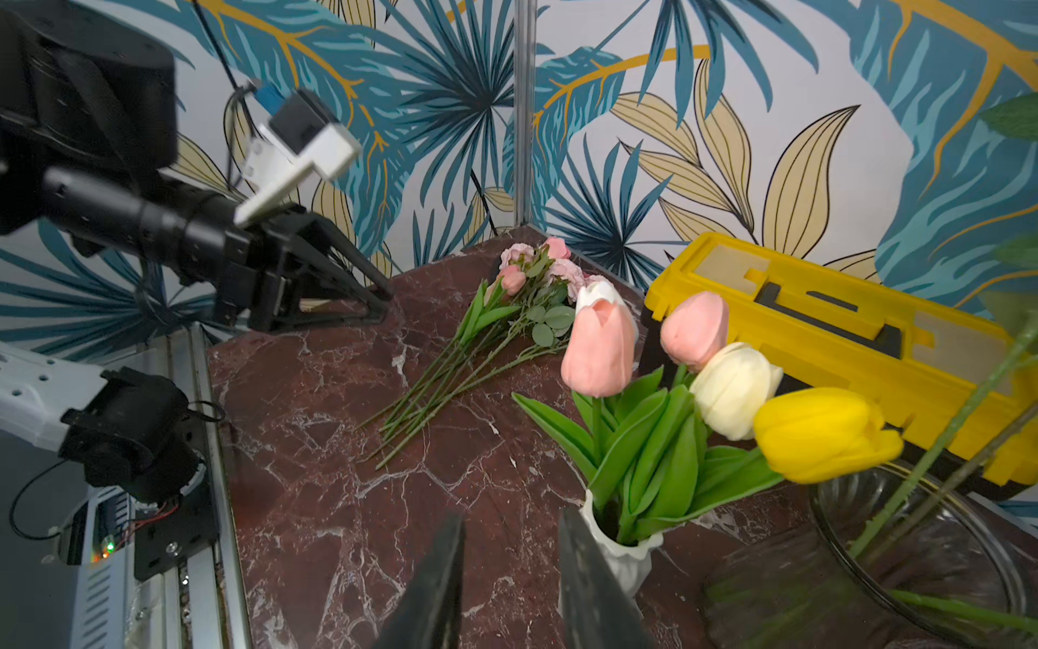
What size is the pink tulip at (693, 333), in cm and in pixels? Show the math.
Actual size ≈ 4.0 cm
Edges: (671, 357), (724, 301)
Apparent size = sqrt((724 - 671)^2 + (357 - 301)^2) = 77 px
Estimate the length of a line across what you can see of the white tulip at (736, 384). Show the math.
Actual size ≈ 4.2 cm
Edges: (711, 428), (757, 350)
Apparent size = sqrt((757 - 711)^2 + (428 - 350)^2) = 91 px
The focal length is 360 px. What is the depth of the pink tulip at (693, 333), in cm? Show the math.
Depth = focal length * actual size / apparent size = 360 * 4.0 / 77 = 18.7 cm
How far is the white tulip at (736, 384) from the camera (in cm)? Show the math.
Depth = focal length * actual size / apparent size = 360 * 4.2 / 91 = 16.6 cm
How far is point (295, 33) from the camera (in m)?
0.546
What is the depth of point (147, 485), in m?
0.389
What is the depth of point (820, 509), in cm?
21.4
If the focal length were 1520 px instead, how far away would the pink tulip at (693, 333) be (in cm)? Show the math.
Depth = focal length * actual size / apparent size = 1520 * 4.0 / 77 = 79.0 cm
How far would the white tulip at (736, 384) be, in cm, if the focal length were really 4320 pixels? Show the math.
Depth = focal length * actual size / apparent size = 4320 * 4.2 / 91 = 199.4 cm
